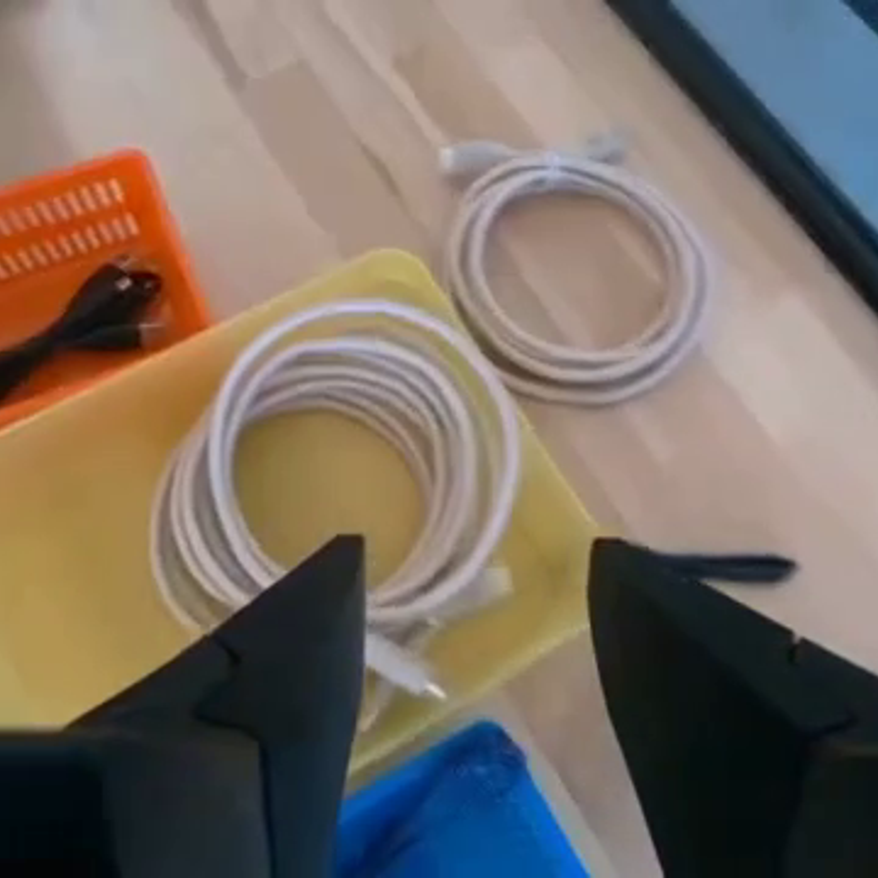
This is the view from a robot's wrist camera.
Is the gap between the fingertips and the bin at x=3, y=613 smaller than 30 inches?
yes
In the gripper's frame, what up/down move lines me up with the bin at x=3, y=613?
5.8 inches down
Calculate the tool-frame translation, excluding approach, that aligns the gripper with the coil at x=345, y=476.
1.7 inches left, 3.9 inches down
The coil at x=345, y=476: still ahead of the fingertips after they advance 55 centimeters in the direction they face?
no
